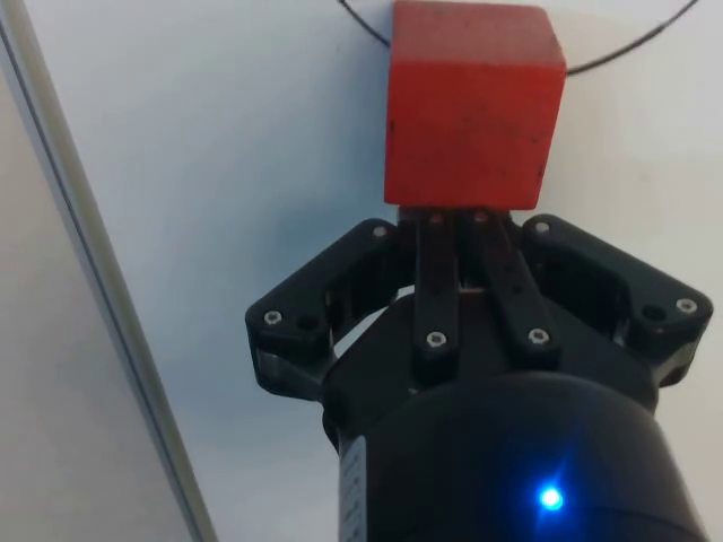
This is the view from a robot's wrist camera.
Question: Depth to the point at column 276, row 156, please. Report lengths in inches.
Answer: around 10.7 inches

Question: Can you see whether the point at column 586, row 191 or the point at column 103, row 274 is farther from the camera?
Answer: the point at column 103, row 274

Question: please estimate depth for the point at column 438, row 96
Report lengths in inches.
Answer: around 7.1 inches

